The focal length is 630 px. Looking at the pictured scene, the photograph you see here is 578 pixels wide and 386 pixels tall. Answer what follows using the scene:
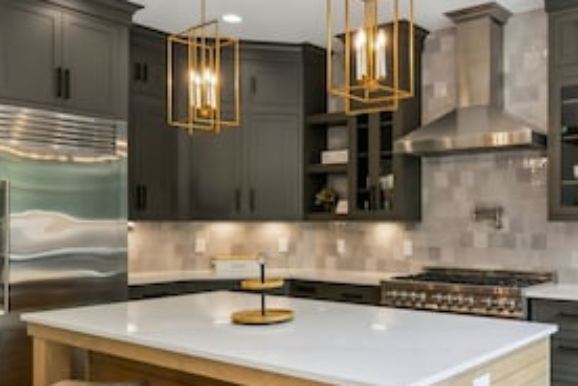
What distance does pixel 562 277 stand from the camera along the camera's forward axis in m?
4.18

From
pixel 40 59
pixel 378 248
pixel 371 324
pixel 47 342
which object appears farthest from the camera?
pixel 378 248

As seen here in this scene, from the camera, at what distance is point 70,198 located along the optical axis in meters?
4.45

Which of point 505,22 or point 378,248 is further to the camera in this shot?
point 378,248

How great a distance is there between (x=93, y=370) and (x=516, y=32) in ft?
11.8

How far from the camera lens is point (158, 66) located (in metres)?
5.56

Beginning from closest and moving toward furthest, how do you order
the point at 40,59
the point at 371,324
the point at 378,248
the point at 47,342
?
the point at 371,324 < the point at 47,342 < the point at 40,59 < the point at 378,248

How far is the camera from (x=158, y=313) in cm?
307

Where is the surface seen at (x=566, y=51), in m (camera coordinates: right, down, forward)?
(1.86, -0.95, 3.99)

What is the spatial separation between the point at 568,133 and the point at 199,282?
10.2 ft

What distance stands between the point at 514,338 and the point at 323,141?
151 inches

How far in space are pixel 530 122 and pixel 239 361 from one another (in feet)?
10.6

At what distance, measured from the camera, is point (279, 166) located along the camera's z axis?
5.69m

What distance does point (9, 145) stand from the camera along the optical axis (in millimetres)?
4200

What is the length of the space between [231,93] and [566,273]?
10.6 feet

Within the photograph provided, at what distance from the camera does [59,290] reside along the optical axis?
4.36 m

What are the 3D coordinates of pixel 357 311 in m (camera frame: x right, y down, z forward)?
(0.33, 0.57, 2.95)

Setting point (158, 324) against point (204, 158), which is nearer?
point (158, 324)

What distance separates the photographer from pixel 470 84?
4.56 m

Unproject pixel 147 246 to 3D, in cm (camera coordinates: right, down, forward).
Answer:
(-117, 48, 579)

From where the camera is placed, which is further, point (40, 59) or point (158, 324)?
point (40, 59)

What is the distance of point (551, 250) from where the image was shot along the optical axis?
4.25 meters

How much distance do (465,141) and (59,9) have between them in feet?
9.25
